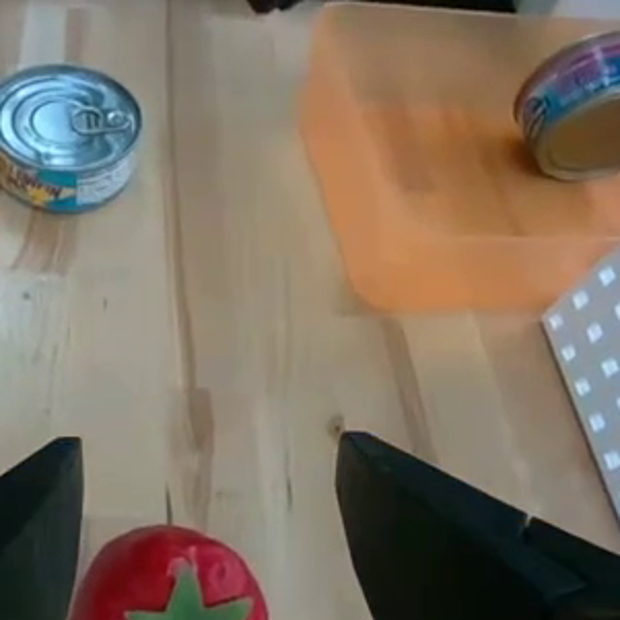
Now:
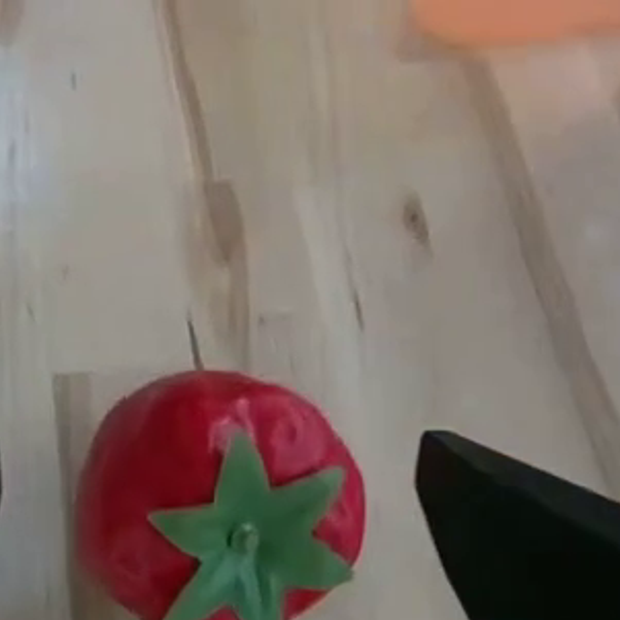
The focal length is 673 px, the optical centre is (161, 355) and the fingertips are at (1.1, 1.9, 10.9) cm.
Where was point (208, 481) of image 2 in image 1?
[164, 596]
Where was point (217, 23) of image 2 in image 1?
[211, 274]
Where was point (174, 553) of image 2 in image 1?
out of view
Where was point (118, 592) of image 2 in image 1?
out of view
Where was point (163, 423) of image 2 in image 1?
[139, 556]
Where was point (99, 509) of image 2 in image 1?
[92, 610]
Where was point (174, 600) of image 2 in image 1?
out of view
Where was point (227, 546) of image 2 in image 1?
out of view
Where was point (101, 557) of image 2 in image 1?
out of view
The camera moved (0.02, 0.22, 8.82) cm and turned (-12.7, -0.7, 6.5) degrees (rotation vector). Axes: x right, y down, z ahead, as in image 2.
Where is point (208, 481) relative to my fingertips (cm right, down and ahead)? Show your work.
Match in image 1: (164, 596)
Lens distortion: small
Without the rotation = (164, 596) rotated by (12.7, 0.7, -6.5) degrees = (190, 436)
Shift in y = 436 - 481 = -45 px
Pixels from centre = 436 - 355 = 81 px
Depth = (focal length · move down - pixels from centre · move ahead) / shift = (673 · 0.22 - 81 · 8.82) / (-45) = (148.06 - 714.42) / (-45) = -566.36 / (-45) = 12.6 cm
Right of the camera = (x - centre x) · depth / focal length = (208 - 161) · 12.6 / 673 = 0.9 cm
Down from the camera = (y - centre y) · depth / focal length = (481 - 355) · 12.6 / 673 = 2.4 cm
From the fingertips = (right, down, depth) - fingertips = (0.9, 2.4, 12.6) - (1.1, 1.9, 10.9) = (-0.2, 0.5, 1.7) cm
Between the fingers? maybe
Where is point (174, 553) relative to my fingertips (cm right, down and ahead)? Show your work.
Match in image 1: out of view, so can't triangulate
Estimated depth ≈ 13.4 cm
Right of the camera = (x - centre x) · depth / focal length = (174 - 161) · 13.4 / 673 = 0.3 cm
Down from the camera = (y - centre y) · depth / focal length = (553 - 355) · 13.4 / 673 = 3.9 cm
From the fingertips = (right, down, depth) - fingertips = (0.3, 3.9, 13.4) - (1.1, 1.9, 10.9) = (-0.8, 2.0, 2.5) cm
Between the fingers? no
